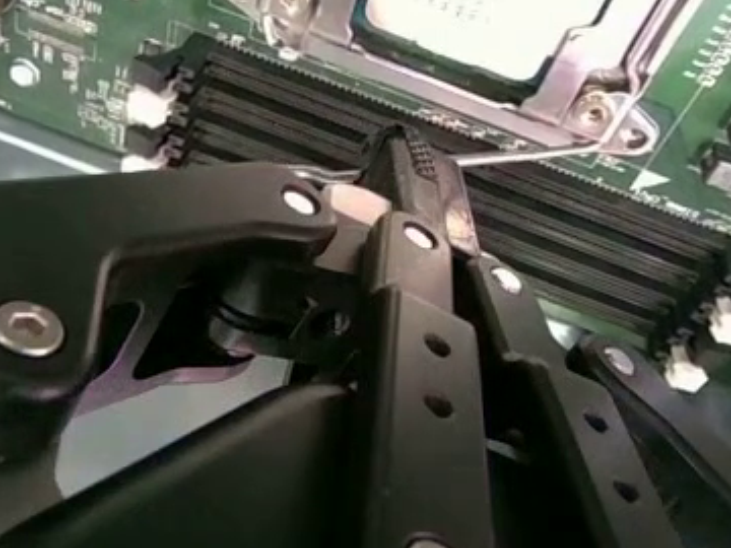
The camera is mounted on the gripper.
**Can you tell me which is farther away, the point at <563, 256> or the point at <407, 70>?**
point at <563, 256>

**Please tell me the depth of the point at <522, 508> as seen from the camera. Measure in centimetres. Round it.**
9

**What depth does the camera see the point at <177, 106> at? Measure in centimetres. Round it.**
19

